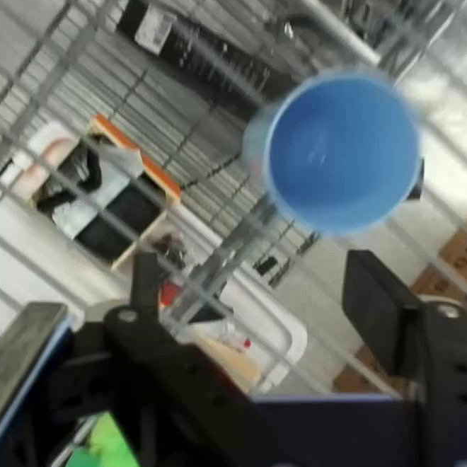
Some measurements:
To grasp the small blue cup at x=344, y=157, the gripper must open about 5.1 cm.
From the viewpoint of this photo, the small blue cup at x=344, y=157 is 18.7 cm away.
